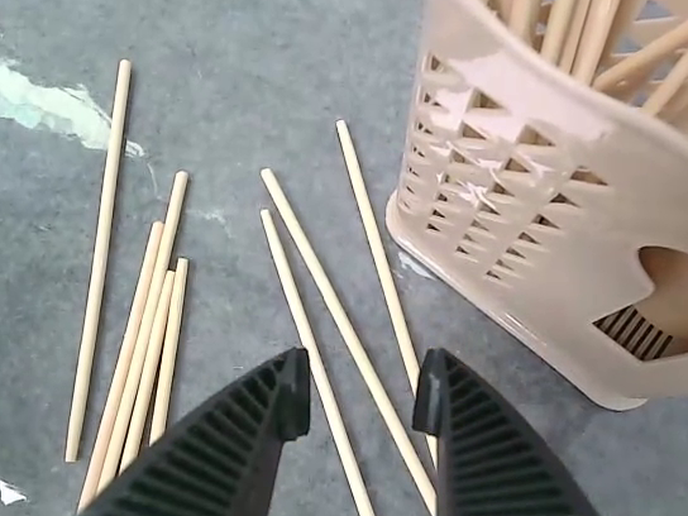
The range from the camera to the spot at pixel (526, 493) is 9 cm.
Given the spot at pixel (1, 225) and the spot at pixel (622, 496), the farther one from the lens is the spot at pixel (1, 225).
The camera sees the spot at pixel (28, 104) at a depth of 29 cm.
The distance from the camera to the spot at pixel (543, 430) comes out to 24 cm.
The camera sees the spot at pixel (650, 425) at a depth of 24 cm.
